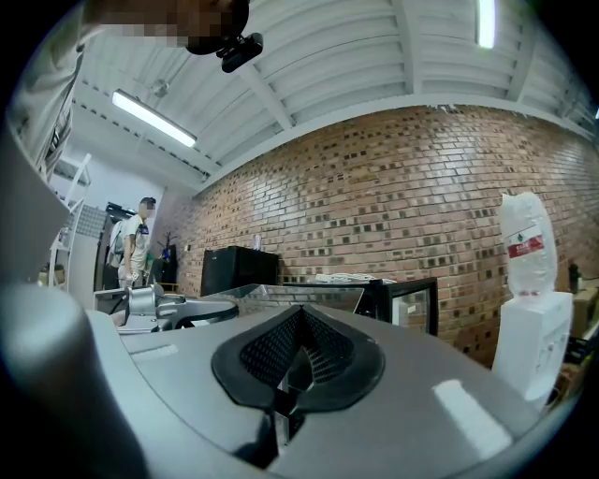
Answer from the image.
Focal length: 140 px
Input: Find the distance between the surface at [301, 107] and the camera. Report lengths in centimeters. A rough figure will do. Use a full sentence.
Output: From the lens, the surface at [301, 107] is about 138 cm away.
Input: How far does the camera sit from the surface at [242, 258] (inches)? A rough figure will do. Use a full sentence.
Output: In camera coordinates, the surface at [242, 258] has a depth of 30 in.
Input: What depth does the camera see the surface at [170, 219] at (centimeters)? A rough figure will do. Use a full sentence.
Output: The surface at [170, 219] appears at a camera distance of 330 cm.
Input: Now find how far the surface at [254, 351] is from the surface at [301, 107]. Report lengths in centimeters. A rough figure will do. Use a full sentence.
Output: The distance from the surface at [301, 107] to the surface at [254, 351] is 212 cm.
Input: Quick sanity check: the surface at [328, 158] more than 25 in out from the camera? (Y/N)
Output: Y
